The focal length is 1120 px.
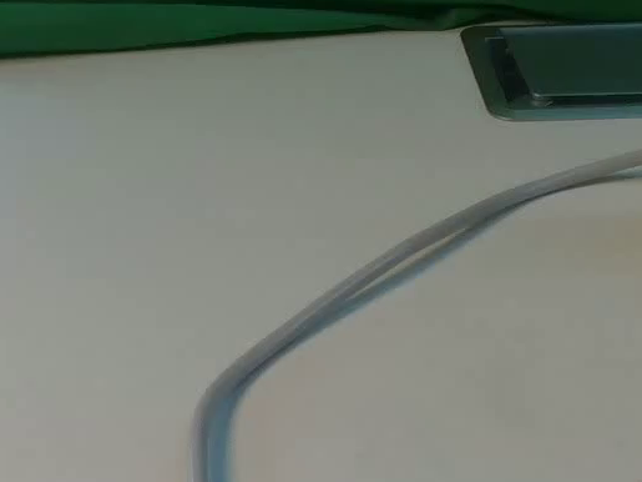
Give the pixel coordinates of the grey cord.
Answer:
(268, 347)

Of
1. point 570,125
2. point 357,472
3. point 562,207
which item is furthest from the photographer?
point 570,125

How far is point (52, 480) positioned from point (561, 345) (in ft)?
0.580

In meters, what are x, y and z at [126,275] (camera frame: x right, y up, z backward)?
(-0.075, -0.013, -0.431)

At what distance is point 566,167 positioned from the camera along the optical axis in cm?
49.7

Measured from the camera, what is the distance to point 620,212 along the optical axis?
464 mm

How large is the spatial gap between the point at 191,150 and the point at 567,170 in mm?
169

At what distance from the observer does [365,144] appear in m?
0.520

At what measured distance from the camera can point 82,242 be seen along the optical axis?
451 millimetres

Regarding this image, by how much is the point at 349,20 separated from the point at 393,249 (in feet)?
0.739

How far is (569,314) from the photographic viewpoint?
40.5cm

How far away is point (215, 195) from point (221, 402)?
0.138 metres

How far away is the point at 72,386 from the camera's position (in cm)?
37.5

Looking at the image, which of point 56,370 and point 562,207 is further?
point 562,207

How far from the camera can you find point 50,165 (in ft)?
1.665

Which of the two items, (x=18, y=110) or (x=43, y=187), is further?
(x=18, y=110)

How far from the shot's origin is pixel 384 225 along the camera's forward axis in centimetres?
46.0

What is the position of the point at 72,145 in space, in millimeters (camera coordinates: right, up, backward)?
(-116, 45, -524)
